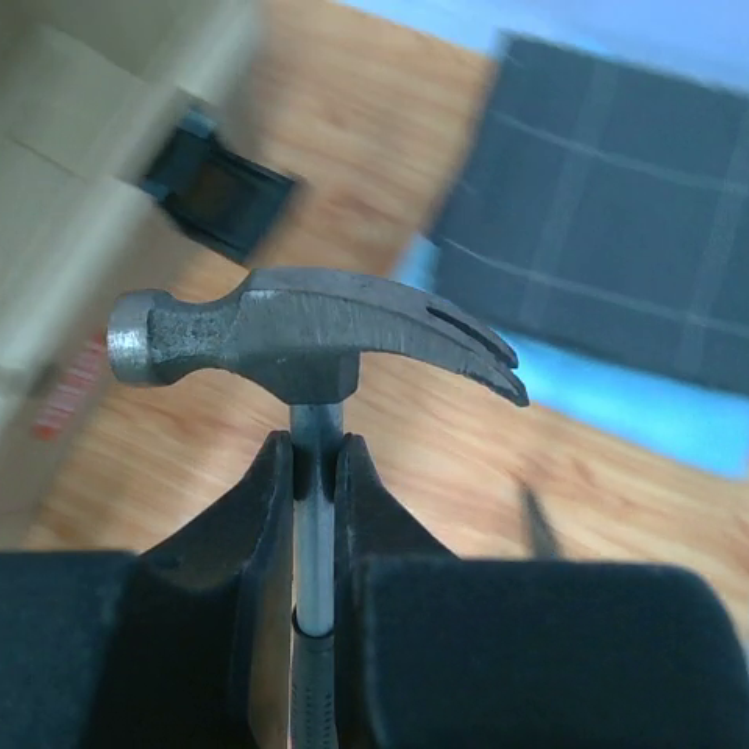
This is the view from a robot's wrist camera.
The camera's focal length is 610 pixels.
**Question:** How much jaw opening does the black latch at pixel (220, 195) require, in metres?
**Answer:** I'd say 0.06 metres.

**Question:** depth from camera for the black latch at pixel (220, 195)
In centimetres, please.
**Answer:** I'd say 30 centimetres.

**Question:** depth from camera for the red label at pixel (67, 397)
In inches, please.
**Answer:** 15 inches.

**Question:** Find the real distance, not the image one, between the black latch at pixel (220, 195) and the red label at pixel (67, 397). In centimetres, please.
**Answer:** Straight line: 17 centimetres.

